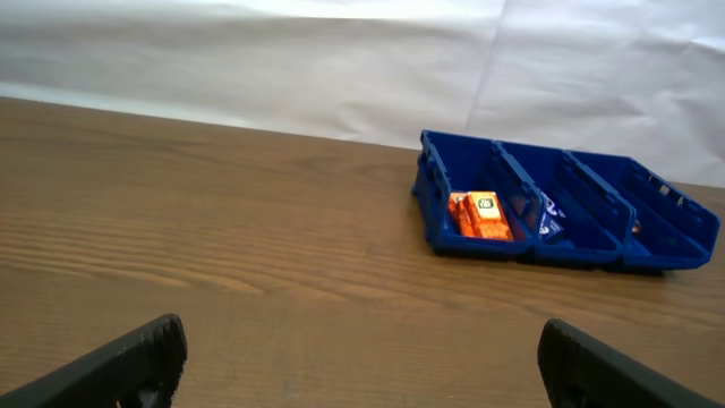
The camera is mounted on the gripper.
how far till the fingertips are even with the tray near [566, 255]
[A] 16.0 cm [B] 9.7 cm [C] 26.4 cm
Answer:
C
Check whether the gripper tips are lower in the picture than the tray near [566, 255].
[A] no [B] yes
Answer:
B
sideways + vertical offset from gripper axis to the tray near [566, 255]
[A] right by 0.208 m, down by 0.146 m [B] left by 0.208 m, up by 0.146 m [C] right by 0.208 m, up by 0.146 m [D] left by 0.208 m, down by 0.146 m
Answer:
A
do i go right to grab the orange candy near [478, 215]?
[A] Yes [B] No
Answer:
A
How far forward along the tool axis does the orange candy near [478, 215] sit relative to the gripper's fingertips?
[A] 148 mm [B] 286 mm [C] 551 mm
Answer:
B
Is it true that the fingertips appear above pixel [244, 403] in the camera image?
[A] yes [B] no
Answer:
A
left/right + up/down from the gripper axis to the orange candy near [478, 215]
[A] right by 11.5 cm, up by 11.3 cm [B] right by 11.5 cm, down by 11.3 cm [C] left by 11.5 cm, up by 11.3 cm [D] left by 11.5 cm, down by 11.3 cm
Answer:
B
